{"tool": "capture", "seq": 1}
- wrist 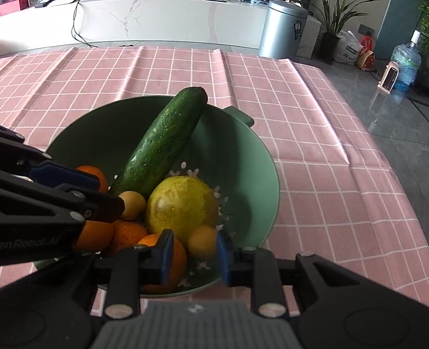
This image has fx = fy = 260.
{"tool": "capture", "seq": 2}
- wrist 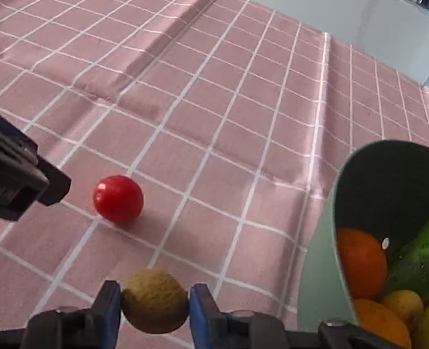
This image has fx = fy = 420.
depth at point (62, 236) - 21.9 cm
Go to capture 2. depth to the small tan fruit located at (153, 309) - 13.6 cm
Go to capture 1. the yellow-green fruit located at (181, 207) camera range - 19.7 cm
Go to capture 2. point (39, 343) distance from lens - 7.5 cm
